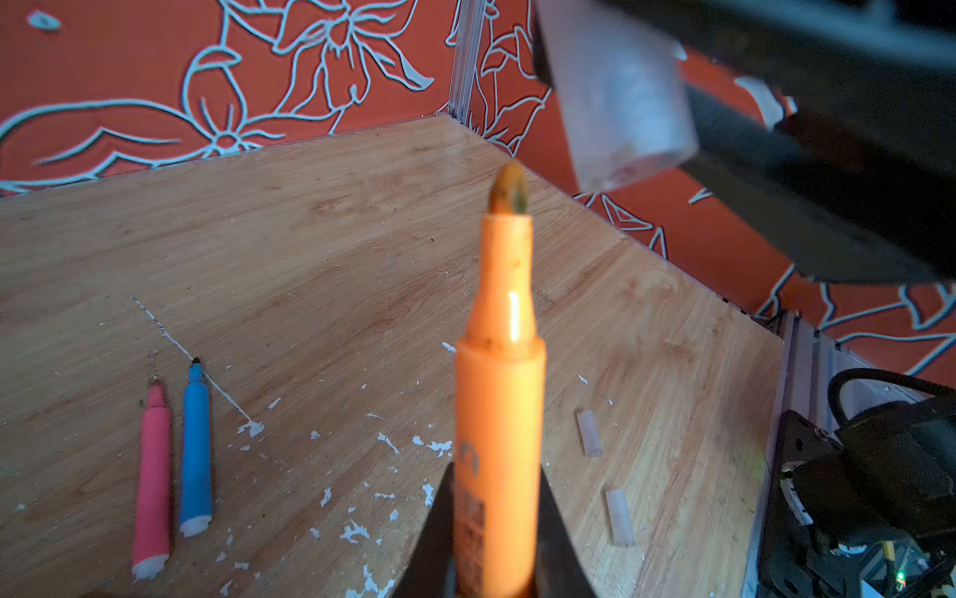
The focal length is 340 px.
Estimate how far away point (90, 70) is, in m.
0.358
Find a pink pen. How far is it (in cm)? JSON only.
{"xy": [151, 544], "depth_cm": 19.6}
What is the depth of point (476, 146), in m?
0.651
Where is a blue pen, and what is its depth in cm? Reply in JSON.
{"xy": [197, 451], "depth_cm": 23.0}
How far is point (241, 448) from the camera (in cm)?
24.7
